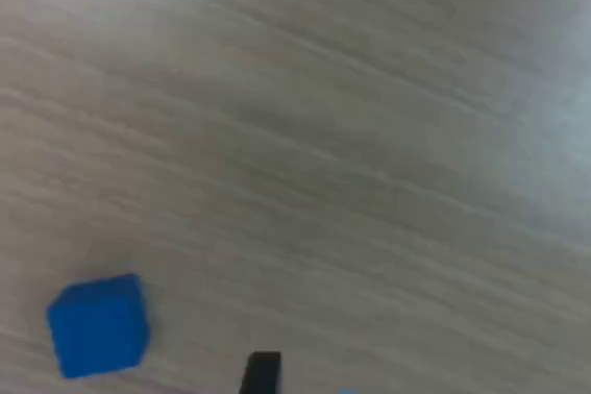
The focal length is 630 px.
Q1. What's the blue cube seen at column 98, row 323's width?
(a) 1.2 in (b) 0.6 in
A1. a

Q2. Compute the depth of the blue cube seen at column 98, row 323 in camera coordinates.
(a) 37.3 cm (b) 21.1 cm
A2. b

